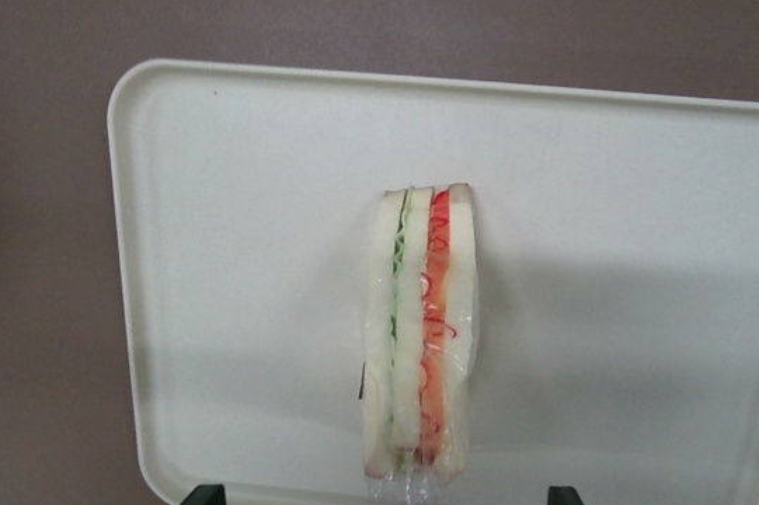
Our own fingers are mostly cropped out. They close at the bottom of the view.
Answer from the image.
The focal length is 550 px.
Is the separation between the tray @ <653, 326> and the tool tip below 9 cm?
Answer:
no
